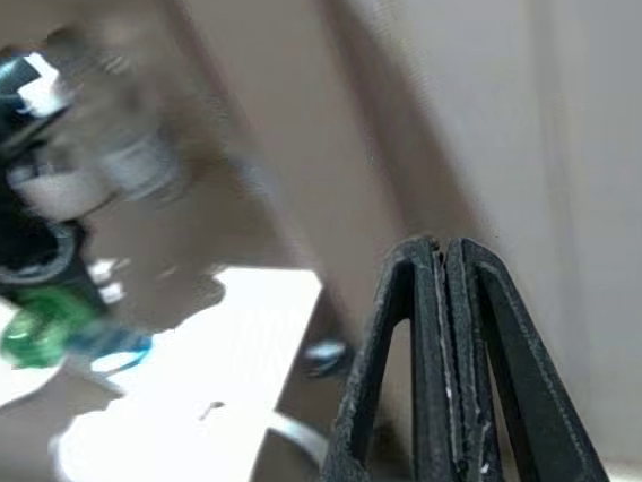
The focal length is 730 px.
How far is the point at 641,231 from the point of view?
0.677 metres

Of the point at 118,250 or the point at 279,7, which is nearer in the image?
the point at 279,7

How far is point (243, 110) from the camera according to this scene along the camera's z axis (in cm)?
48.4

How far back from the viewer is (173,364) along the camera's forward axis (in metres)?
0.650

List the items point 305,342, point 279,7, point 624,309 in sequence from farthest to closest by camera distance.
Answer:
point 624,309, point 305,342, point 279,7

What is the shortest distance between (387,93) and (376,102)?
0.015 meters

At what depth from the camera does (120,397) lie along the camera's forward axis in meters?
0.640

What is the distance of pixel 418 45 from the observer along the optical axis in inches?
24.24

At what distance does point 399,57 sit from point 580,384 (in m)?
0.519

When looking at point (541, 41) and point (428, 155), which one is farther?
point (428, 155)

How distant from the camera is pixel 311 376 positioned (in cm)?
62.9

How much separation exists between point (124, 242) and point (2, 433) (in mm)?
231

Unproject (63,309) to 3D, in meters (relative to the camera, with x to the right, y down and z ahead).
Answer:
(-0.203, 0.055, 0.589)

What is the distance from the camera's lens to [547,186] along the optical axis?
67.9 cm

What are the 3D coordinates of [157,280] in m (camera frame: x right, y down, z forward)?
(-0.162, 0.040, 0.739)

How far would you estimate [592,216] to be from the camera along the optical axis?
2.252ft

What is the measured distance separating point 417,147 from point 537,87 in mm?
141

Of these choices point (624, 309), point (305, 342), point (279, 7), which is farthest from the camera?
point (624, 309)

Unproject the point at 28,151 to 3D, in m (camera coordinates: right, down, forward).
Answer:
(-0.209, -0.064, 0.541)

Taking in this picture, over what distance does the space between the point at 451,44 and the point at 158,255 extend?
0.363 meters

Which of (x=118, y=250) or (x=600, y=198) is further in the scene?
(x=118, y=250)

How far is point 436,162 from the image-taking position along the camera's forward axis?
0.711 meters

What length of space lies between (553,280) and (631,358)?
0.157 meters
